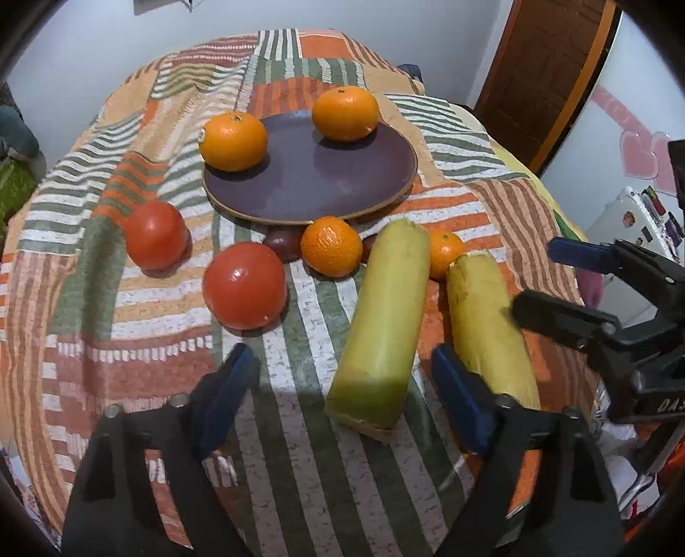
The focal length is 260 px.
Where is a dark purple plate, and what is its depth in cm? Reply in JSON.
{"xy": [310, 177], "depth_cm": 21.5}
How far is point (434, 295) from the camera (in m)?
0.16
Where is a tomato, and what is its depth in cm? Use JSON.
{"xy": [243, 283], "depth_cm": 11.8}
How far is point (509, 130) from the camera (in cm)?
149.3
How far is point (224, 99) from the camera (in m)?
0.27
